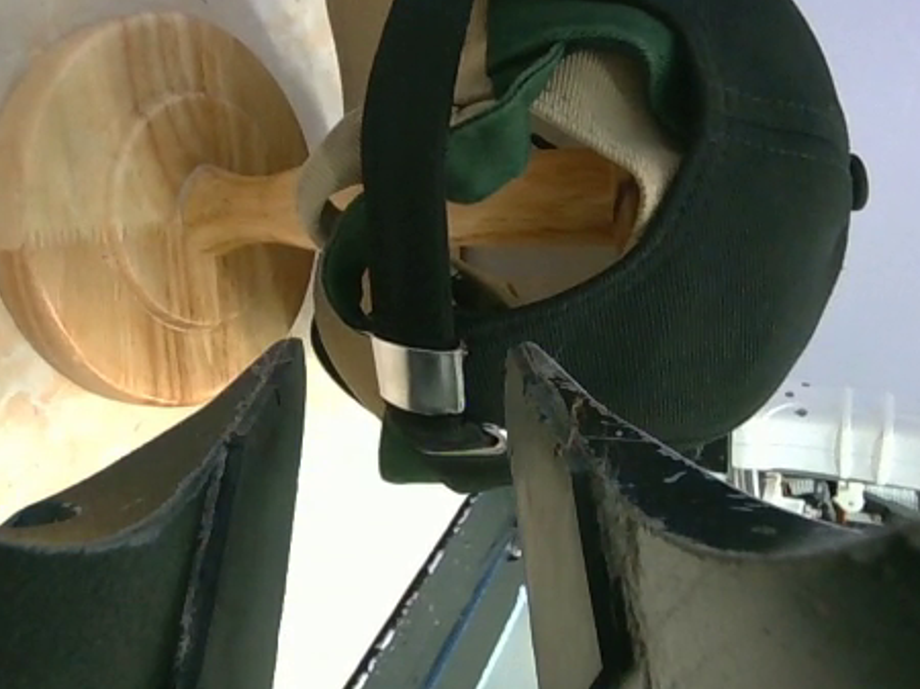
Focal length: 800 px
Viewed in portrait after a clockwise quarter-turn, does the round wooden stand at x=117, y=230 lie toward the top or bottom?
top
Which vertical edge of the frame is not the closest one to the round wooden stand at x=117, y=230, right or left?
right
